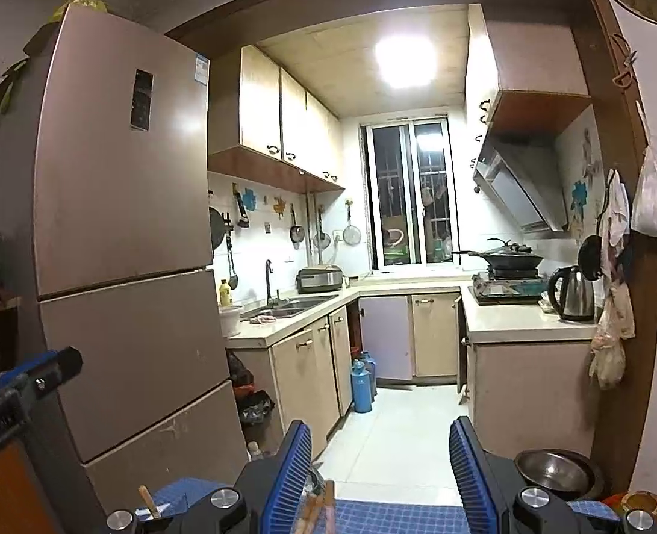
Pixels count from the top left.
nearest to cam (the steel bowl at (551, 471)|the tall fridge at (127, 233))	The tall fridge
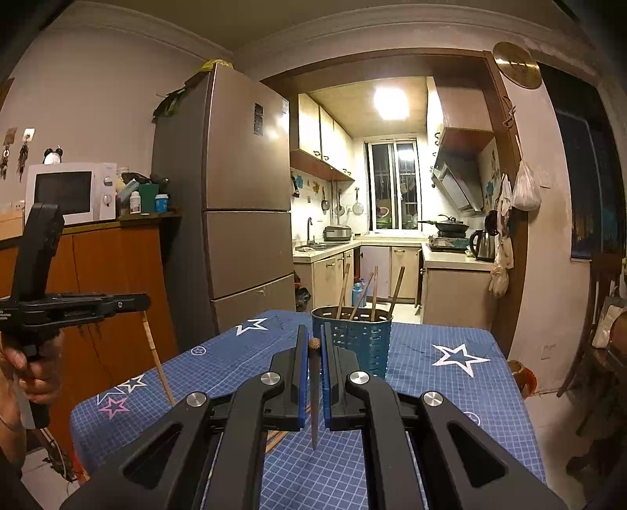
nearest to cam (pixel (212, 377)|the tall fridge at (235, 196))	Pixel (212, 377)
